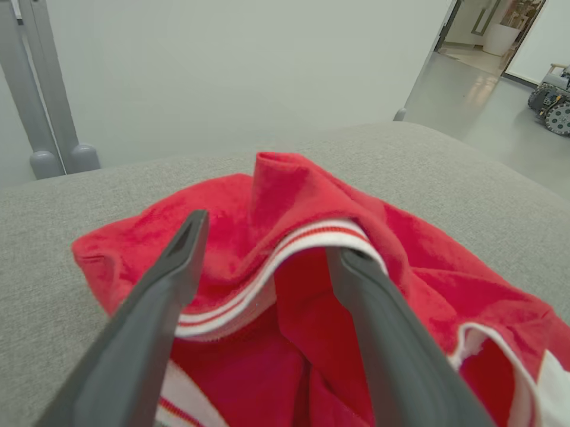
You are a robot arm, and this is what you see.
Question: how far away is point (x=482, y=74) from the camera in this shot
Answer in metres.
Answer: Roughly 3.159 m

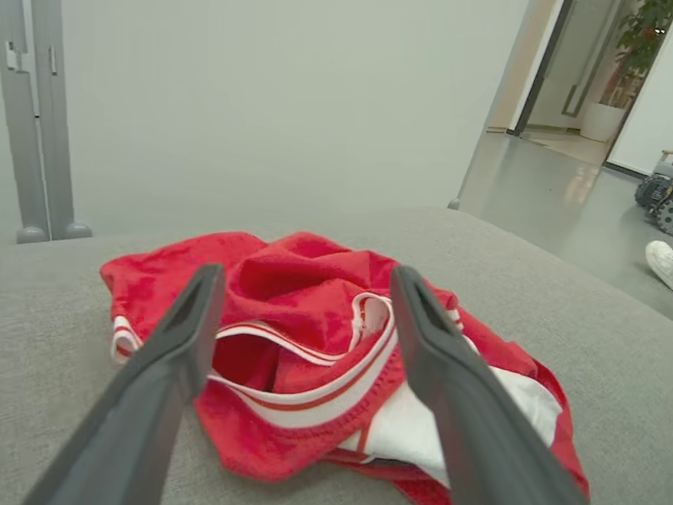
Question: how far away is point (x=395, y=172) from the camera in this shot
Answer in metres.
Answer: Roughly 1.025 m

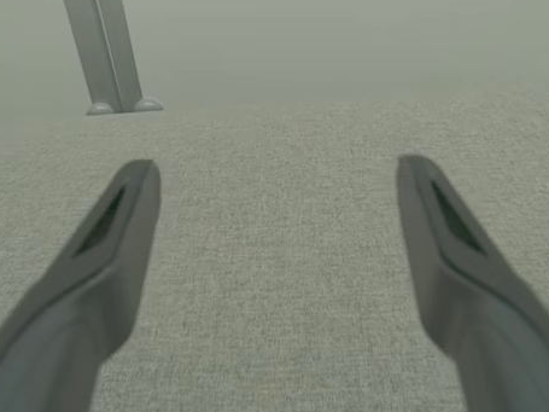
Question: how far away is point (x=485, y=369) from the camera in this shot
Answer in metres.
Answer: Roughly 0.075 m

